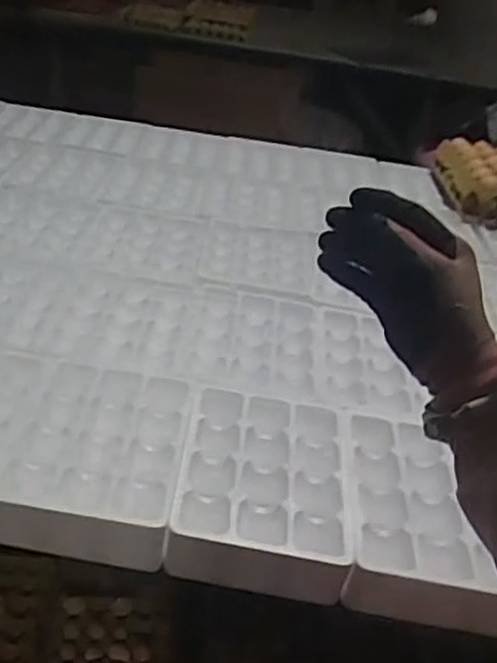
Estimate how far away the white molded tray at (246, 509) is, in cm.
77.2
